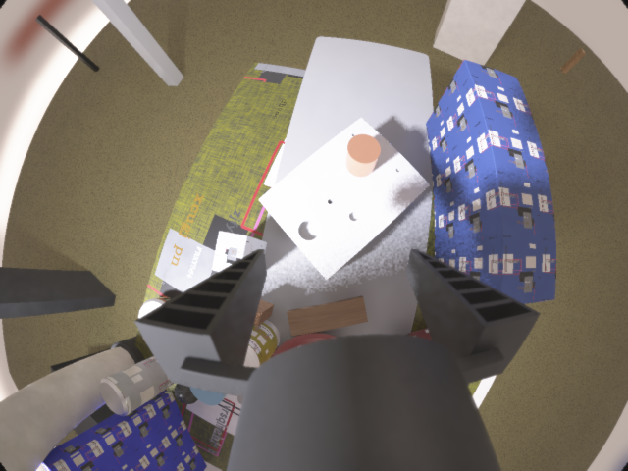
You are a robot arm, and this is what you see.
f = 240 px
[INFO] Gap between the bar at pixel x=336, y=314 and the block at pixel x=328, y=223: 3.3 centimeters
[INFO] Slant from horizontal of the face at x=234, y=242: 0 deg
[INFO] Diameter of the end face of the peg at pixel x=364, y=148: 3.1 centimeters
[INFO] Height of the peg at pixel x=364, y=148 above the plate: 3.6 centimeters
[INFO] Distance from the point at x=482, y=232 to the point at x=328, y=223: 14.9 centimeters
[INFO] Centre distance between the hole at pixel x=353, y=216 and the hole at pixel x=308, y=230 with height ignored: 4.7 centimeters
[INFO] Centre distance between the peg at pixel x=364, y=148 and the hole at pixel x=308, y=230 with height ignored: 8.8 centimeters
